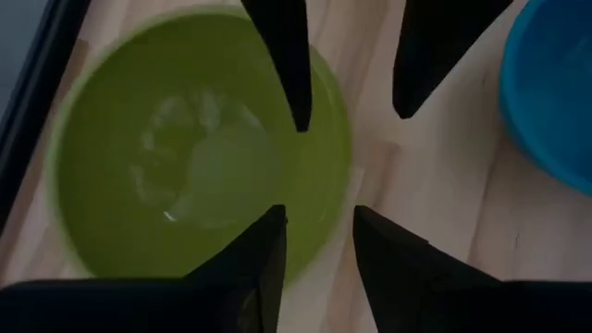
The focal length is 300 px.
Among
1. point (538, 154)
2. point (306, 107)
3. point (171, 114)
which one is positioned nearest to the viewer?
point (306, 107)

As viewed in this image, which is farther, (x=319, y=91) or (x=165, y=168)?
(x=165, y=168)

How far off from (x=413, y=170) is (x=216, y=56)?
0.562 feet

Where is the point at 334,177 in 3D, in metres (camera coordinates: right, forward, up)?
(0.021, 0.176, -0.004)

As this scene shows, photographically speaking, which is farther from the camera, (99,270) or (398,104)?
(99,270)

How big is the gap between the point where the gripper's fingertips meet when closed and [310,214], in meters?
0.086

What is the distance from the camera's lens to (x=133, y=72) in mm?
197

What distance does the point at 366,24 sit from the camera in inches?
10.25

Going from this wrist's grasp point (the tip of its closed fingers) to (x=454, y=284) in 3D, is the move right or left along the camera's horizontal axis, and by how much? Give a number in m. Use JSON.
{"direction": "right", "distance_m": 0.020}

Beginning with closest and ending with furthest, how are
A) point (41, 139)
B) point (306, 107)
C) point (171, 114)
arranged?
point (306, 107) → point (171, 114) → point (41, 139)

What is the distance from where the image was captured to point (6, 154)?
10.11 inches

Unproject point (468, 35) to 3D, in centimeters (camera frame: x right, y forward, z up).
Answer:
(5.4, 9.5, 4.3)

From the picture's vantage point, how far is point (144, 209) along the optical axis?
226 millimetres

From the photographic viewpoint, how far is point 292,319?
0.774 feet

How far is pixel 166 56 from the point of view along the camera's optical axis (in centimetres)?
19.8

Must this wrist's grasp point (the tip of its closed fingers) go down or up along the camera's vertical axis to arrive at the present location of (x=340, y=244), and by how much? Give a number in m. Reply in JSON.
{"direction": "down", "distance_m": 0.041}

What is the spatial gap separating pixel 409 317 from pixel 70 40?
1.172ft

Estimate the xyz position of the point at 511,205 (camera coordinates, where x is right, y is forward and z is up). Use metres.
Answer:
(0.165, 0.230, -0.028)

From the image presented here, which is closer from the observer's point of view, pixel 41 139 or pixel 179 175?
pixel 179 175

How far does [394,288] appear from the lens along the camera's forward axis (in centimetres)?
7.5

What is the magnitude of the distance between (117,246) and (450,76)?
11.13 inches

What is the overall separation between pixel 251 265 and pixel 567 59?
0.289 metres

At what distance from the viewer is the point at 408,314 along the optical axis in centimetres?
6.8

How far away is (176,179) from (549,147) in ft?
0.963

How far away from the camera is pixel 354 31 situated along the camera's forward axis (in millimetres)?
261

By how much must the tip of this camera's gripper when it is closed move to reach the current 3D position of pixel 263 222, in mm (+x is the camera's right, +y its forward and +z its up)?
(-21, -20, 3)

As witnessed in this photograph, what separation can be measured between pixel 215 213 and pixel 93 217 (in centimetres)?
8.2
